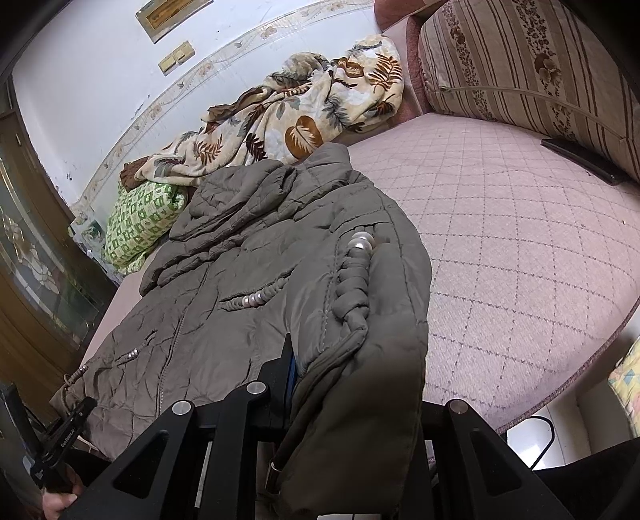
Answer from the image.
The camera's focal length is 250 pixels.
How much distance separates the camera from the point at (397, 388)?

Maybe 0.067 metres.

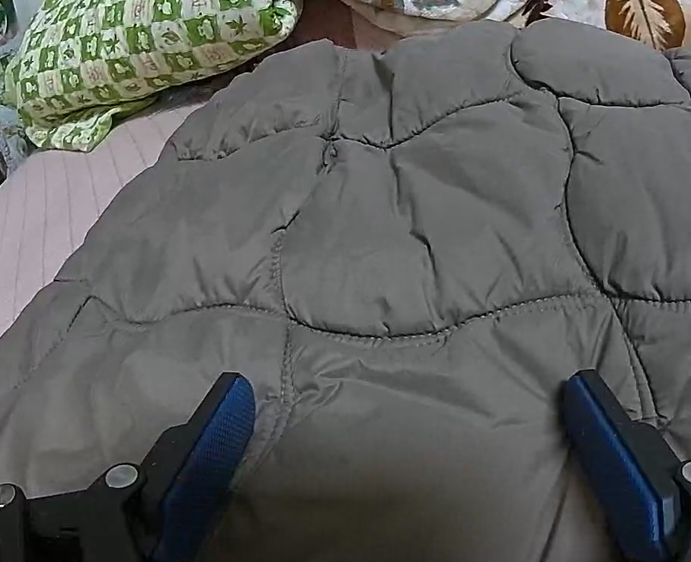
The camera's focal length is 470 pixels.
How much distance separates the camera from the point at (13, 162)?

Maybe 0.821 metres.

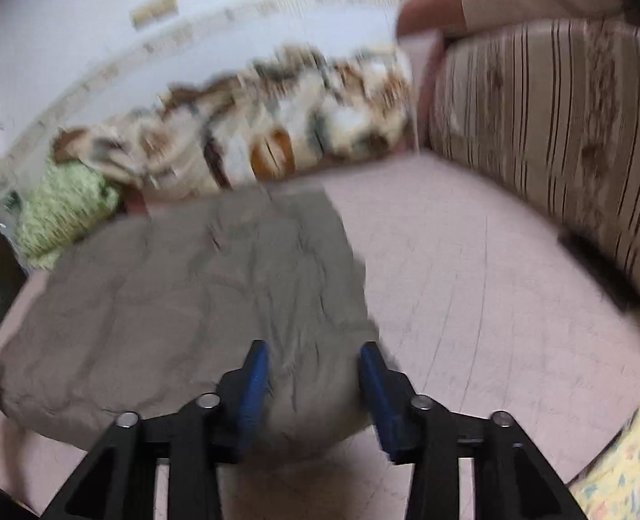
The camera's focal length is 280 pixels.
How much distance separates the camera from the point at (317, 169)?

Maybe 0.647 metres.

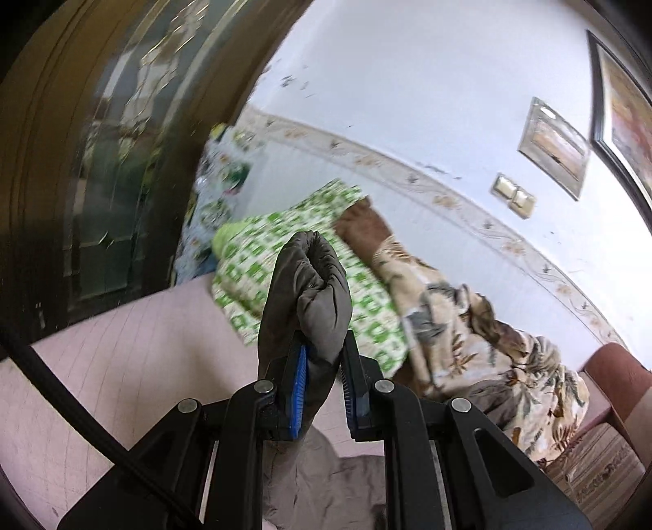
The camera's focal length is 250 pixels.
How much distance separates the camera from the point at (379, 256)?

Maybe 0.573 metres.

